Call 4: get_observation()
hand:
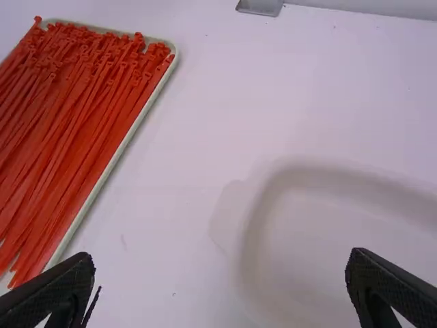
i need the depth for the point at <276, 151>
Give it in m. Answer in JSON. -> {"result_m": 0.282}
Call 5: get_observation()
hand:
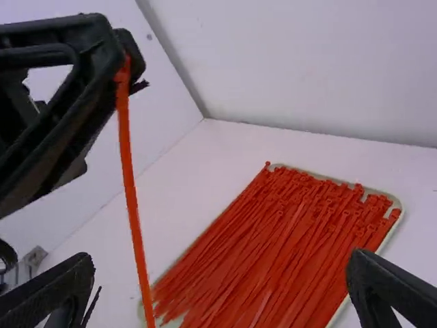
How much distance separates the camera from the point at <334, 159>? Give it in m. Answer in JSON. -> {"result_m": 0.500}
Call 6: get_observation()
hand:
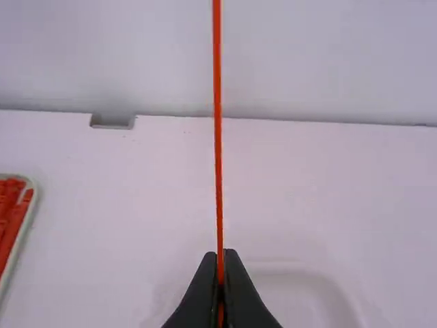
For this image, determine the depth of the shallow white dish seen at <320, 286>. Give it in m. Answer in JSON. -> {"result_m": 0.284}
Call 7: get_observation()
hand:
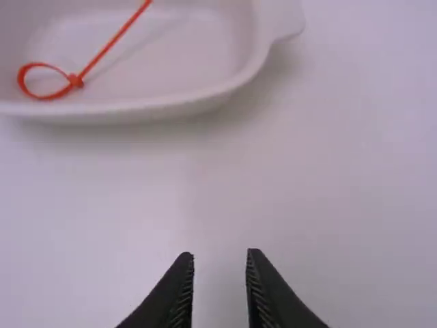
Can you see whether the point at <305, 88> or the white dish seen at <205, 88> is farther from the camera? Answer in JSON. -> {"result": "point at <305, 88>"}
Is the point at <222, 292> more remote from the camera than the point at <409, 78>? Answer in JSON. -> {"result": false}
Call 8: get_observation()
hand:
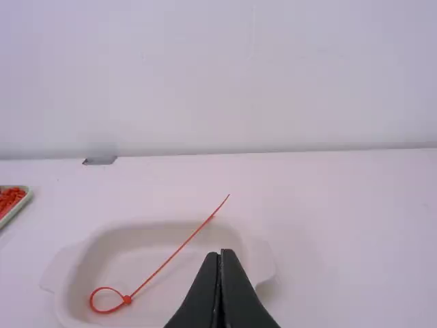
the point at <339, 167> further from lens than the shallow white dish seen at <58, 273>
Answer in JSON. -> {"result": true}
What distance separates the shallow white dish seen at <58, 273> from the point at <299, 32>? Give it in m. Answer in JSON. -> {"result_m": 0.519}
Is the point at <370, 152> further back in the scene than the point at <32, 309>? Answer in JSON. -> {"result": true}
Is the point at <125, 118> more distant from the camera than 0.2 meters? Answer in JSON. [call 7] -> {"result": false}
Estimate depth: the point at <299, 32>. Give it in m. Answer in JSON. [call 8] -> {"result_m": 0.486}
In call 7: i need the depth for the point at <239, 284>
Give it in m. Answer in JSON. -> {"result_m": 0.139}
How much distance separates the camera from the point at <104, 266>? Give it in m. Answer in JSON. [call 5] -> {"result_m": 0.567}
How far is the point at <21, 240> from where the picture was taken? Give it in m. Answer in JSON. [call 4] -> {"result_m": 0.271}
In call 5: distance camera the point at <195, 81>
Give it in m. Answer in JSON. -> {"result_m": 0.859}
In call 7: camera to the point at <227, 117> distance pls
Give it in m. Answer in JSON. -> {"result_m": 0.182}
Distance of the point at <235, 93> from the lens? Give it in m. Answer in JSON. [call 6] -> {"result_m": 0.429}
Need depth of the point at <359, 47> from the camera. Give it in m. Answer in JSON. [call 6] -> {"result_m": 0.381}
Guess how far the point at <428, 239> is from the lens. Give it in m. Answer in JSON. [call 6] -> {"result_m": 0.360}
